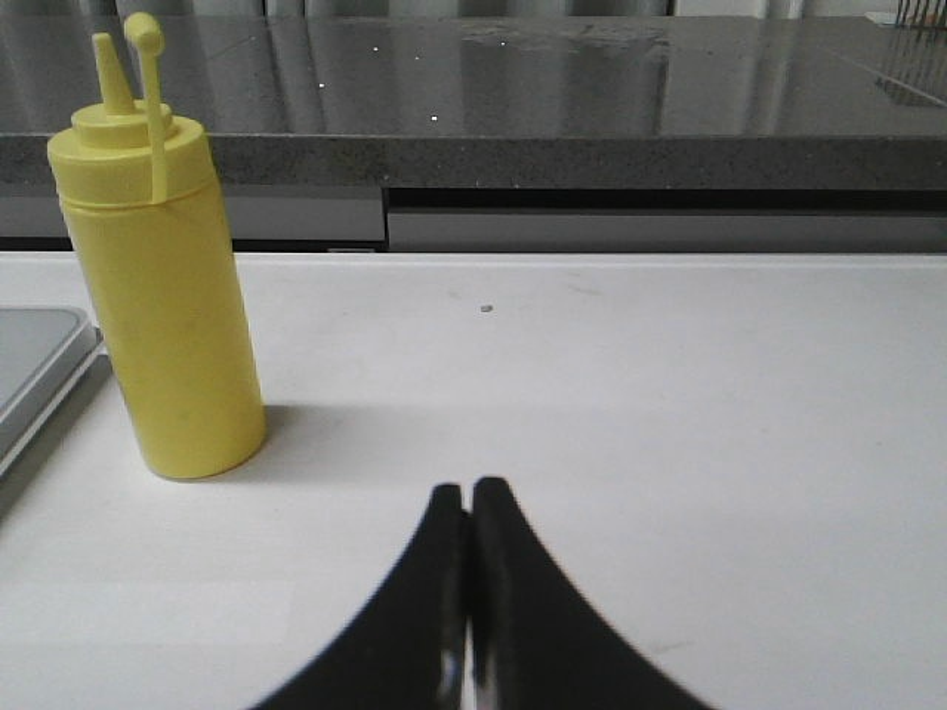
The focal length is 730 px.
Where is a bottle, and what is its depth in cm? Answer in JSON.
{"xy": [133, 166], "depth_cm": 28.1}
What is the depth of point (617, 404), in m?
0.413
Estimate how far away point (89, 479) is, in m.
0.361
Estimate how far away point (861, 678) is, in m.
0.268
